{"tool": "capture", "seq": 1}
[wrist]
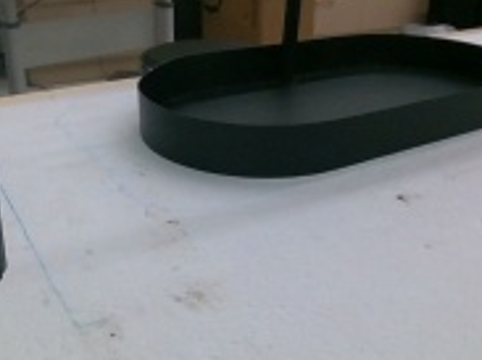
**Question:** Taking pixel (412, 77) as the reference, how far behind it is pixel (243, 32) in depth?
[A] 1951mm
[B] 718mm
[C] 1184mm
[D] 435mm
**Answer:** [A]

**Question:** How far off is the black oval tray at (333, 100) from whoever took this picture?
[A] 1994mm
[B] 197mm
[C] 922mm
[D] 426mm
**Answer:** [D]

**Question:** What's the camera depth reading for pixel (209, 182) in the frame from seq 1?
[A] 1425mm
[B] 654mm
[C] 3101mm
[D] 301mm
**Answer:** [D]

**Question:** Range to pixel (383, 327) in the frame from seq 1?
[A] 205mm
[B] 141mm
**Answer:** [A]

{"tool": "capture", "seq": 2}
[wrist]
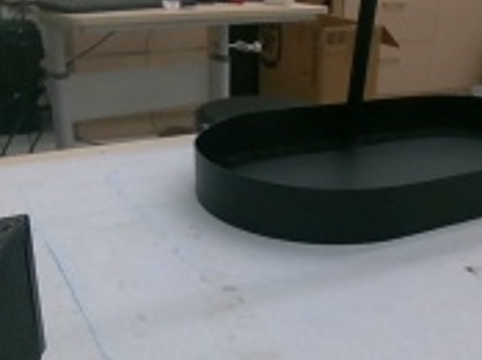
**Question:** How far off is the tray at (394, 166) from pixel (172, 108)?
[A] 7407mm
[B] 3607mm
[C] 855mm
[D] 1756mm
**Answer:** [D]

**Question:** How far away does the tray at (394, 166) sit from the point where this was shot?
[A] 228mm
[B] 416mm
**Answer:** [B]

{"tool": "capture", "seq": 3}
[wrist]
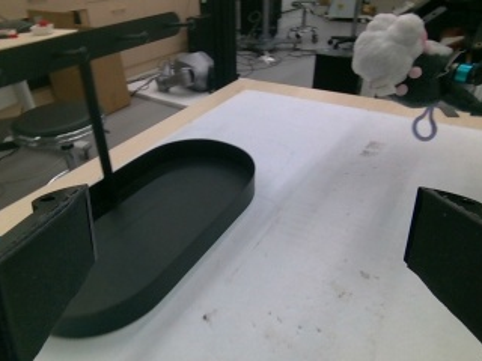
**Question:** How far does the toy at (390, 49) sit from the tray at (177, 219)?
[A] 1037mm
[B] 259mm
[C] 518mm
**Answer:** [B]

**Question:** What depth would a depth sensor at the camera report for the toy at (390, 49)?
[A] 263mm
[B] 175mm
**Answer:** [A]

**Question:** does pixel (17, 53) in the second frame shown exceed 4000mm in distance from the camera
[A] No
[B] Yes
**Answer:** [A]

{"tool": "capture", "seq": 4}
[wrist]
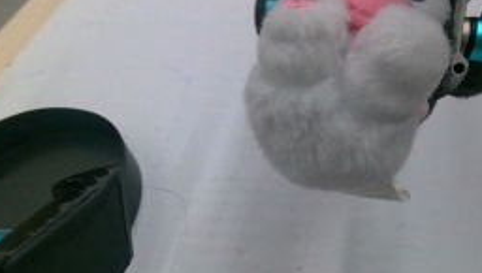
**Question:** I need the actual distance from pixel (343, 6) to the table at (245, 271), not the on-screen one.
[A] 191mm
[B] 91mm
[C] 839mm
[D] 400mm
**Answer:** [A]

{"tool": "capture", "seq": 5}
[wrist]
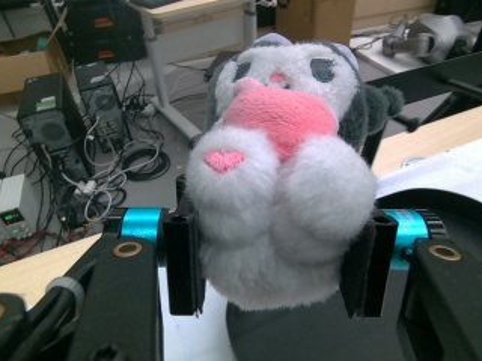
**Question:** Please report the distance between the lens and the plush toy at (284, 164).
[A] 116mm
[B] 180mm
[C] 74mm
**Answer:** [C]

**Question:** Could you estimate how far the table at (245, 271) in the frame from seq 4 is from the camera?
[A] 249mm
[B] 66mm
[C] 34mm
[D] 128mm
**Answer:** [A]

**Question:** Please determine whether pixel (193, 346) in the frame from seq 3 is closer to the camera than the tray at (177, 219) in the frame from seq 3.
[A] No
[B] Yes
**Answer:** [B]

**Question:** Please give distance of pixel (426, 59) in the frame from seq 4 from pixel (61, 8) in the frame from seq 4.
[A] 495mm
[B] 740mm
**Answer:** [A]

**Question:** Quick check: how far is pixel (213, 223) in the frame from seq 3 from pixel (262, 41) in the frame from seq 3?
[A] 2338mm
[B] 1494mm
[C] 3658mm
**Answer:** [C]

